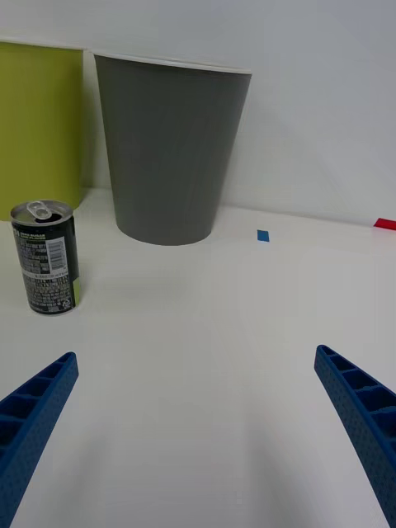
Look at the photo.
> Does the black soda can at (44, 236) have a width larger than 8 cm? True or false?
False
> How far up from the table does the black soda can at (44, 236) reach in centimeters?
10.4 cm
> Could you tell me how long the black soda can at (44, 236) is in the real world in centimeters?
11.0 cm
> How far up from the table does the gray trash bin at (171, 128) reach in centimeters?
22.2 cm
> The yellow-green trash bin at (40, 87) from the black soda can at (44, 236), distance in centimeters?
23.3 cm
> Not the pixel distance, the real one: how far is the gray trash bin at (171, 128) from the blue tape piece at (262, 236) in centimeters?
23.9 cm
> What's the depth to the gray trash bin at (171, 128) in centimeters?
36.9 cm
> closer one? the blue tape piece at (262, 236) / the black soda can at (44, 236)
The black soda can
